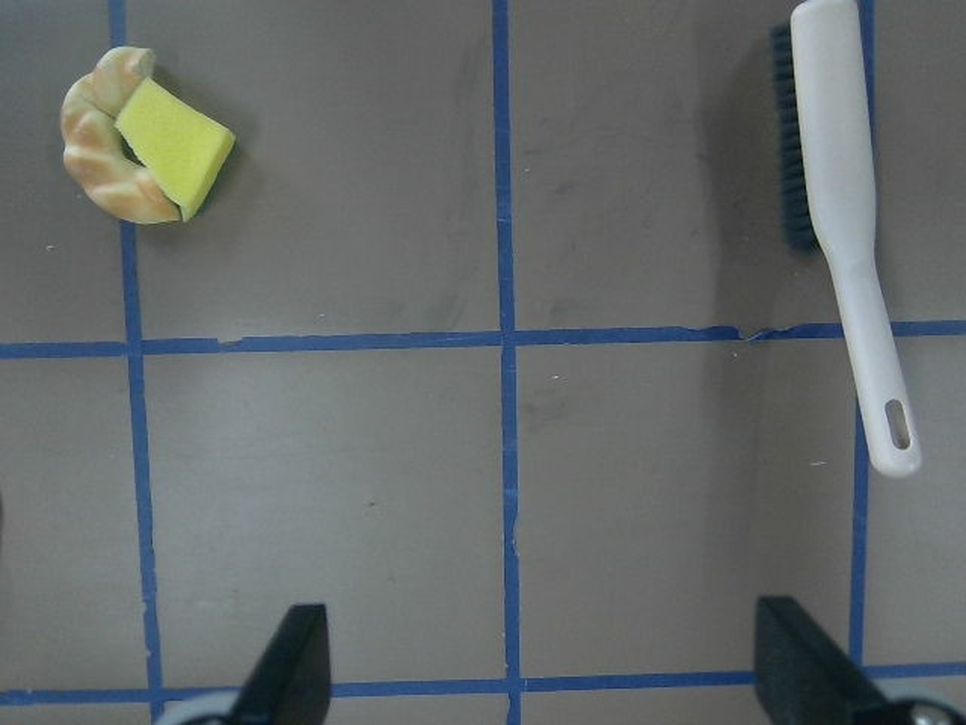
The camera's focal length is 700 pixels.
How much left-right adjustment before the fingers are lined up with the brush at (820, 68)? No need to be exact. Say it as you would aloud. one hundred eighty millimetres right
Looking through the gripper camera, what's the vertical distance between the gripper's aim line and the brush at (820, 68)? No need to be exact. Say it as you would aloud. two hundred four millimetres up
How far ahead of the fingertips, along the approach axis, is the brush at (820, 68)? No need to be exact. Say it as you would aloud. two hundred fifty-nine millimetres
